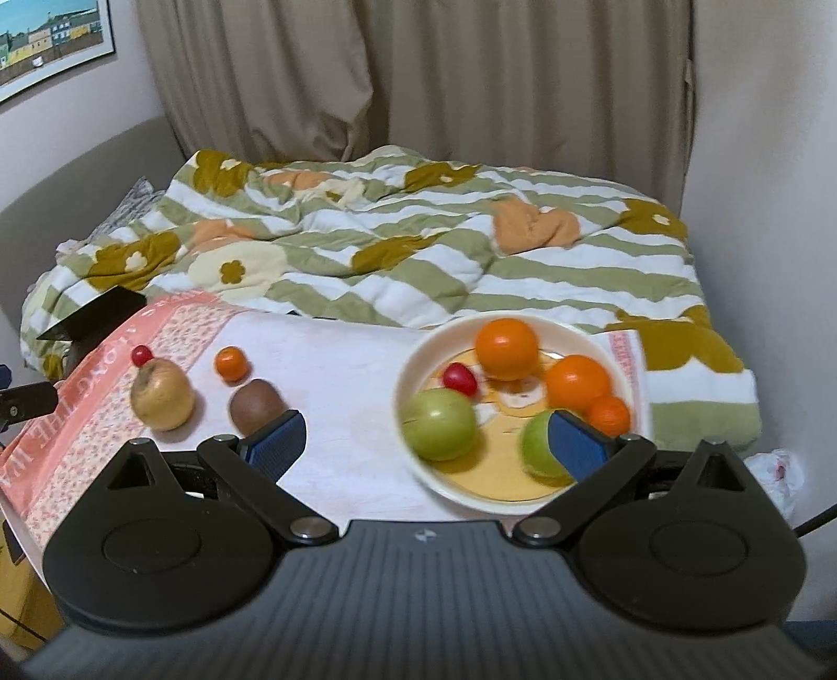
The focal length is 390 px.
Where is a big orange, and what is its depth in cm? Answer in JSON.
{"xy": [507, 350], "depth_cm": 32.1}
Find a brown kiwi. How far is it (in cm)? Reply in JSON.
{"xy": [257, 402], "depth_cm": 30.8}
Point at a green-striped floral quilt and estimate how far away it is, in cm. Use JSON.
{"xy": [579, 237], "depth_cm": 85.1}
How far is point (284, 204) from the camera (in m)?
1.060
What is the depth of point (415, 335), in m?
0.416
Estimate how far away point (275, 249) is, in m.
0.861
